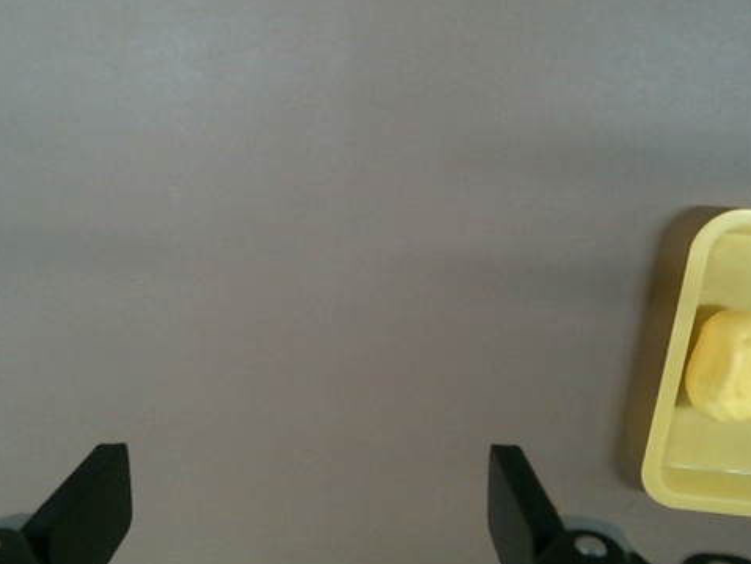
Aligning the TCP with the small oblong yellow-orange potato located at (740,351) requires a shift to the right.
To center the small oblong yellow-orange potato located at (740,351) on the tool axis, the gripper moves 12.1 inches to the right and 1.4 inches down.
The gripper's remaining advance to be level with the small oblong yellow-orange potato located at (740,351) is 11.5 inches.
